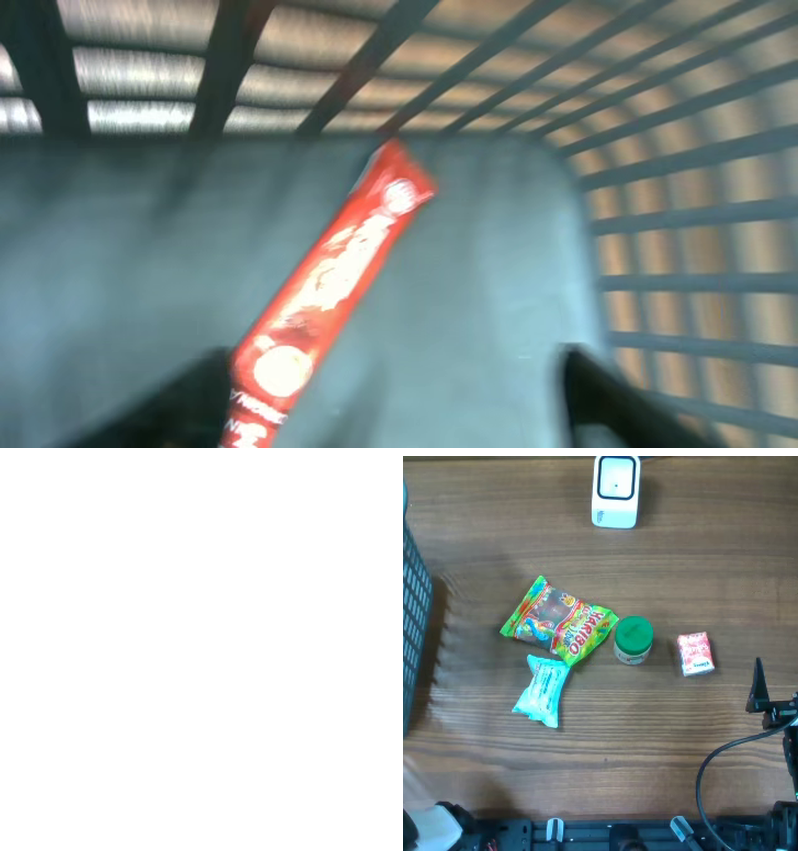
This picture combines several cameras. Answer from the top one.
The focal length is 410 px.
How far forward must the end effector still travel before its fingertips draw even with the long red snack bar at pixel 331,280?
75 mm.

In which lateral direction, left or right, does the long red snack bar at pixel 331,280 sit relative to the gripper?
Left.

